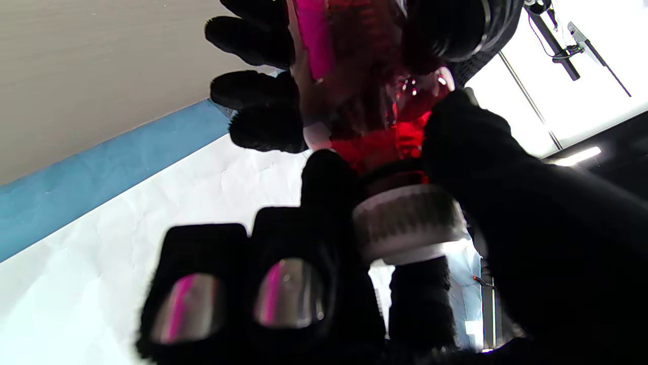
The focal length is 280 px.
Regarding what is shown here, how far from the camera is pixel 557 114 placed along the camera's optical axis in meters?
2.390

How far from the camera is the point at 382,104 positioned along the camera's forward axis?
0.315 ft

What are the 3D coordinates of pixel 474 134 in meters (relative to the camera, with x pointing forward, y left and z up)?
(0.073, -0.038, 0.012)

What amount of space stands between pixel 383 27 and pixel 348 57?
0.052ft

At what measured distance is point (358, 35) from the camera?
9.8cm

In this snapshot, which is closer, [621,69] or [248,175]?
[248,175]

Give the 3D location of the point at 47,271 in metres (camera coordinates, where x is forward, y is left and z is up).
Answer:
(0.385, 0.402, -0.130)

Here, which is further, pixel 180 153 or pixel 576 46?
pixel 576 46

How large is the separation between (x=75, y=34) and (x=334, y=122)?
0.951 ft

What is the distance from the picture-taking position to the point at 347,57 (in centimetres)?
10.0

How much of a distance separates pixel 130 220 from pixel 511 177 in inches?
22.47

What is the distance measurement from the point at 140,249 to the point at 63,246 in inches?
3.89

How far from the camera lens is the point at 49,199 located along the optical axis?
41.4cm

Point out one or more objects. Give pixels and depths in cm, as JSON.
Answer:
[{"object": "white ribbed cap", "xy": [408, 223], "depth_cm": 8.2}]

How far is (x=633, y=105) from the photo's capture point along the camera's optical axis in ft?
6.819

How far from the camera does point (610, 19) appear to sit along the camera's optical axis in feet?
6.273

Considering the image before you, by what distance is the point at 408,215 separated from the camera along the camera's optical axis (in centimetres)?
8.3

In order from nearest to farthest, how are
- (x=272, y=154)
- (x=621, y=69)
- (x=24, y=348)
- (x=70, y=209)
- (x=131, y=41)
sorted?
(x=131, y=41) → (x=24, y=348) → (x=70, y=209) → (x=272, y=154) → (x=621, y=69)
